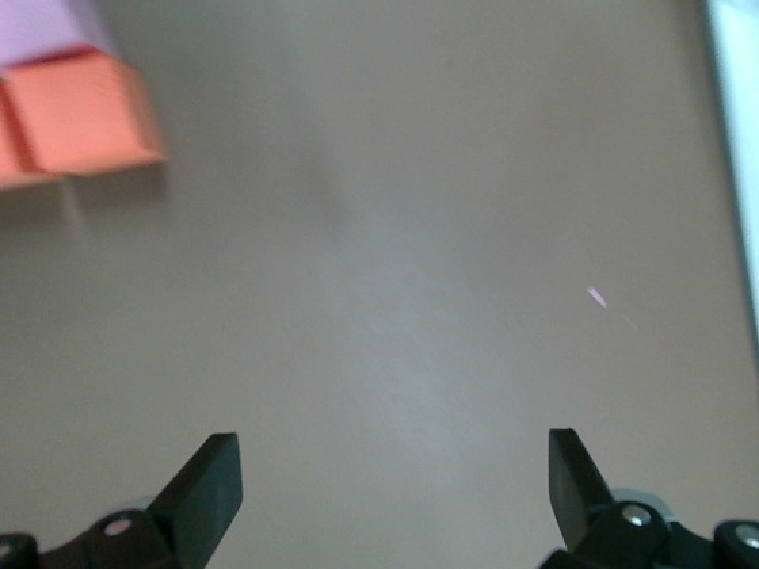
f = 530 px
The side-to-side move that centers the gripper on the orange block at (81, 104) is 21 centimetres left.
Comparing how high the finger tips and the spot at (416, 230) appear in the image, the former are lower.
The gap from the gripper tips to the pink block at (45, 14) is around 33 centimetres.
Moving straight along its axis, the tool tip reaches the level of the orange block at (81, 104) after 19 centimetres.
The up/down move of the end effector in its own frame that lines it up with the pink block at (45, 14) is 18 centimetres up.
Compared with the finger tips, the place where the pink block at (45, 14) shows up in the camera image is higher.
